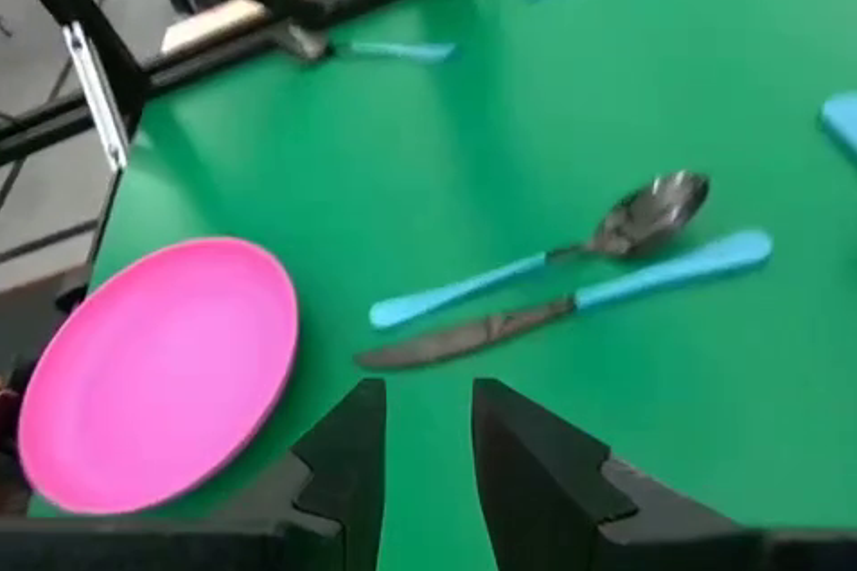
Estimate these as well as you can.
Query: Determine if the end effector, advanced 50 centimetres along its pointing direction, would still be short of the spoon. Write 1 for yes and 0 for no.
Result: 0
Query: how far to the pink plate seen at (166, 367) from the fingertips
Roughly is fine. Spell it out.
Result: Thirty-two centimetres
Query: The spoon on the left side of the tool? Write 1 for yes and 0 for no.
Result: 0
